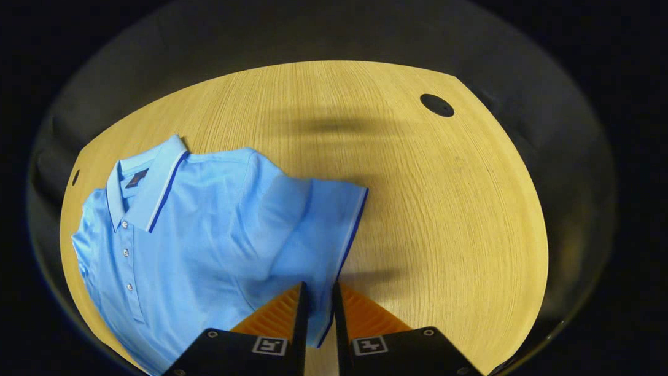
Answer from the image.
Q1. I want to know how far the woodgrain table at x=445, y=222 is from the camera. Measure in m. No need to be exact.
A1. 0.15 metres

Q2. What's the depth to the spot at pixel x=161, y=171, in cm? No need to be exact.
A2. 14 centimetres

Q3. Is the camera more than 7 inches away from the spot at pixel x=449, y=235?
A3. No

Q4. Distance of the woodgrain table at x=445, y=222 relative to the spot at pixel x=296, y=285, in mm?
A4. 131 millimetres

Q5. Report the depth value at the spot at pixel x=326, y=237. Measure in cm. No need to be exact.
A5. 14 centimetres

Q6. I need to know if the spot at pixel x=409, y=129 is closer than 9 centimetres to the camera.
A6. No

